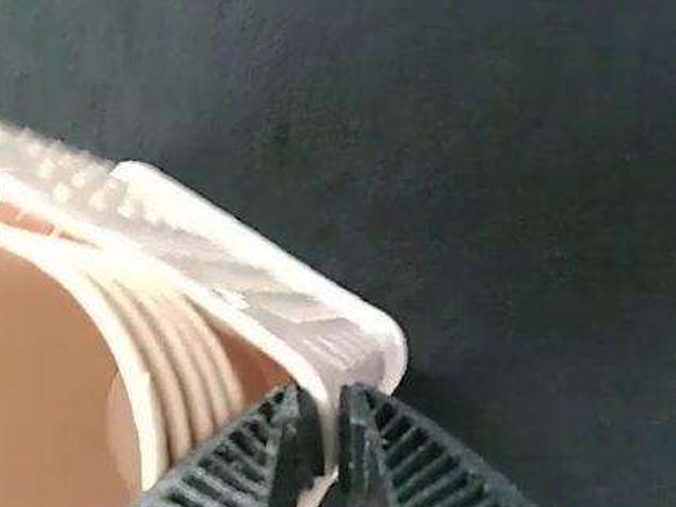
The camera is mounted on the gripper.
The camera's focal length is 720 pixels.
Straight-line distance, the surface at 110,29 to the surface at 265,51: 6.3 cm.
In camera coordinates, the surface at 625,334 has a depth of 24.7 cm.
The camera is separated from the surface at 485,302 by 25.8 cm.
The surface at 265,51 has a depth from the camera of 27.7 cm.
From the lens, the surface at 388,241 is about 26.7 cm away.
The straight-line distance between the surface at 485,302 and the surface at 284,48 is 12.0 cm.
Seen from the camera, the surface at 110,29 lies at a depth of 29.1 cm.
